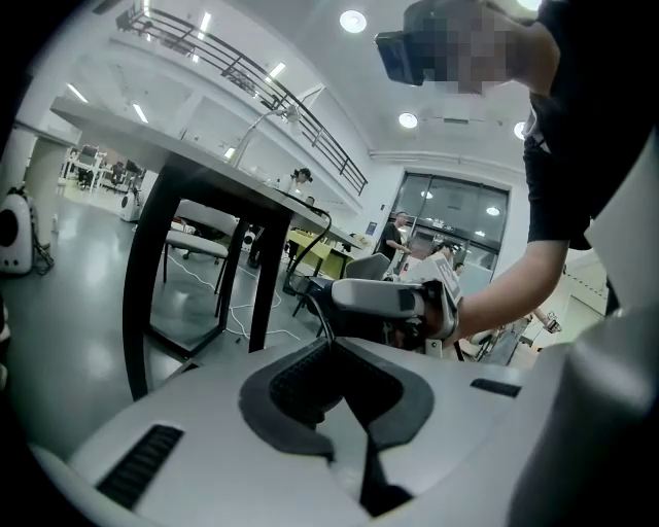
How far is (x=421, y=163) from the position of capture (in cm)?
422.3

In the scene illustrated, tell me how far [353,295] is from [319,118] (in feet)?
16.122

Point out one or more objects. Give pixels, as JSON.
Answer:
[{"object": "black table", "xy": [154, 143]}]

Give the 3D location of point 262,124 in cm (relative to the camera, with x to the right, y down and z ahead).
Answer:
(-129.3, -265.9, 225.8)

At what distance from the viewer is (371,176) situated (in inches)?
208.13

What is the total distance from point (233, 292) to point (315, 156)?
11.469 feet

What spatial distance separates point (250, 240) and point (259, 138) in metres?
2.210

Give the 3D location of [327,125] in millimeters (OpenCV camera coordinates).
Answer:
(-44, -3770, 3449)

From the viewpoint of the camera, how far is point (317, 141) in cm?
344.9

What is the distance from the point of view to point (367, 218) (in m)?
5.115

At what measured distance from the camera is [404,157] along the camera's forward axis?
436.9cm

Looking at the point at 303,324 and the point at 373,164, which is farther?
the point at 373,164

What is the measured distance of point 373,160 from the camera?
17.336 ft

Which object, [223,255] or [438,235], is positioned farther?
[438,235]

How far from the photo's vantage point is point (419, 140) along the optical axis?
3.836 m

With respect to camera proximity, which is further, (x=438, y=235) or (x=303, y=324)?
(x=438, y=235)

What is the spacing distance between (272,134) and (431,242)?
4.829 m

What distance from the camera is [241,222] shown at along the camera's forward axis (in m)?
0.661
